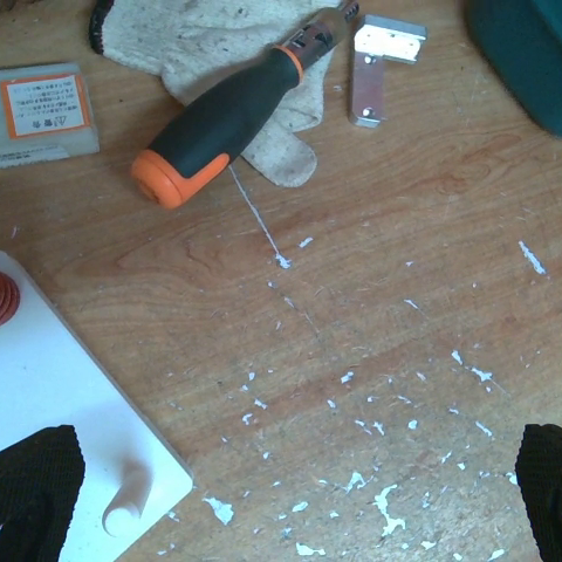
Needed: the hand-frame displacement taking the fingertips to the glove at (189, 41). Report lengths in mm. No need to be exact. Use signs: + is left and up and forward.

[+68, +87, +243]

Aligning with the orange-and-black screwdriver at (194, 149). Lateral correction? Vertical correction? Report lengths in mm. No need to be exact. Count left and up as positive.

[+54, +34]

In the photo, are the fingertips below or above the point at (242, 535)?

above

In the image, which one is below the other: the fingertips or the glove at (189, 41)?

the fingertips

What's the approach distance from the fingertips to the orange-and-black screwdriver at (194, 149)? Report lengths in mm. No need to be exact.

172

